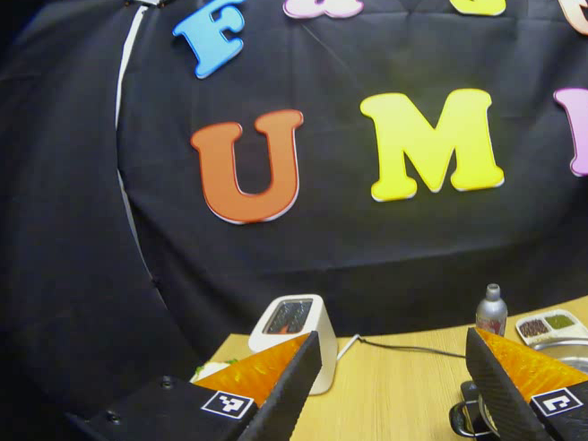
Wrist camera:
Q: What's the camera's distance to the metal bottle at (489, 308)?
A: 0.39 m.
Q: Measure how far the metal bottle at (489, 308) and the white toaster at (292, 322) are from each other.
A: 0.36 m.
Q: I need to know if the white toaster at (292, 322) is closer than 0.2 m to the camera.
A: No.
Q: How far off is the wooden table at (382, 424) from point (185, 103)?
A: 0.93 m.
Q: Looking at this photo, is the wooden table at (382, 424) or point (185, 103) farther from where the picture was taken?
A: Point (185, 103).
